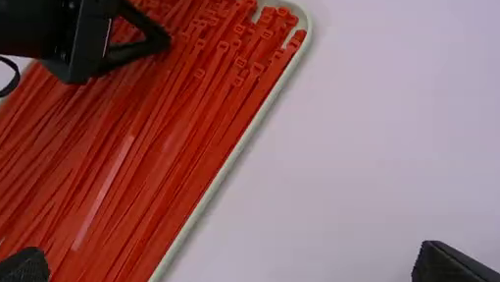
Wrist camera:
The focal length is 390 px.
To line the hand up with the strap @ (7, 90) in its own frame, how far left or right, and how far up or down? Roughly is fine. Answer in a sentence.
You'd move 23cm left and 7cm down.

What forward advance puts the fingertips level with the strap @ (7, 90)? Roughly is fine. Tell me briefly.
30cm ahead.

